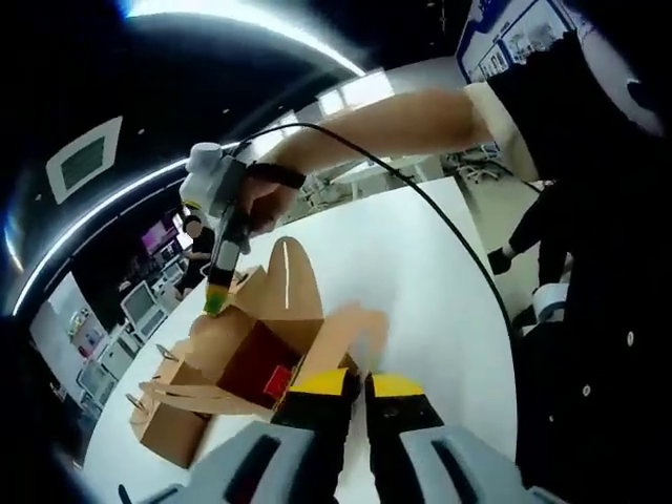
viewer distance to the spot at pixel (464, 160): 116.0 inches
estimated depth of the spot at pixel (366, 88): 132.3 inches
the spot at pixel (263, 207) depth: 10.2 inches
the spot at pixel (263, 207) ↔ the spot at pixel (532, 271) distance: 57.6 inches
